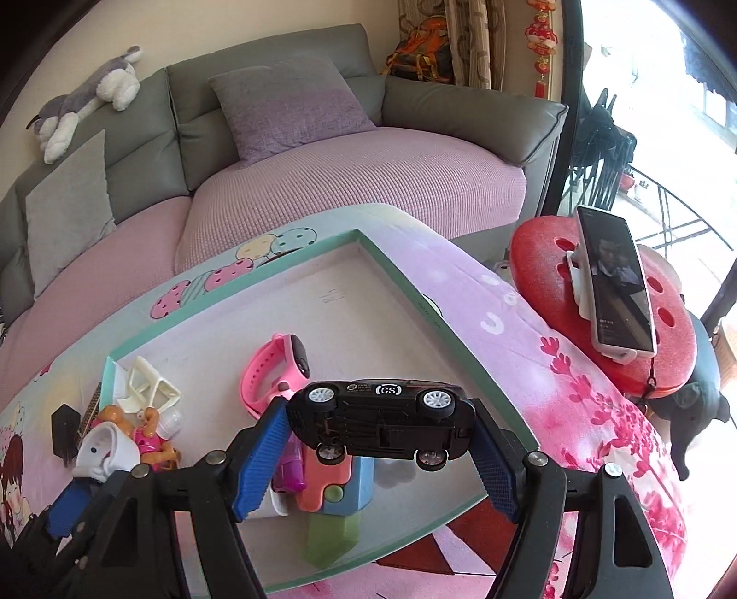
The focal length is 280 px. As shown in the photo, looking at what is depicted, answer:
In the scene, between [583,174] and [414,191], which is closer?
[414,191]

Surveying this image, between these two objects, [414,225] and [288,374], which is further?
[414,225]

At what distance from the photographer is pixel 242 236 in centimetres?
39.3

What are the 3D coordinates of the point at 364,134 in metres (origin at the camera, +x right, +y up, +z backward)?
(-0.025, 0.532, -0.661)

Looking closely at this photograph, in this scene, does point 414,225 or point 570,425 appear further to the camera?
point 414,225

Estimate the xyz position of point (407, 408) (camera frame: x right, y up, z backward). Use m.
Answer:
(0.012, -0.029, -0.097)

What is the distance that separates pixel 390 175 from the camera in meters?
0.466

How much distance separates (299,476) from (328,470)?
16 mm

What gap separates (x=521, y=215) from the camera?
69.8 centimetres

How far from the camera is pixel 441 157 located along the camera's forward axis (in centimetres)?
51.9

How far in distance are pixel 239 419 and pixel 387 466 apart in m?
0.108

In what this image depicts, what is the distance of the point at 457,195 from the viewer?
508 millimetres

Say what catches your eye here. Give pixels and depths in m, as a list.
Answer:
- black toy car (381,426): 0.099 m
- red stool (544,263): 0.273 m
- phone (615,286): 0.189 m

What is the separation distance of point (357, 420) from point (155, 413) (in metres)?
0.164

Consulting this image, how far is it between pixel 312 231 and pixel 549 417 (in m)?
0.310

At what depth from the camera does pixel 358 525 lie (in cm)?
12.4

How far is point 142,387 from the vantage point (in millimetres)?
169

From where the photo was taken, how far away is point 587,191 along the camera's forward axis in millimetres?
1165
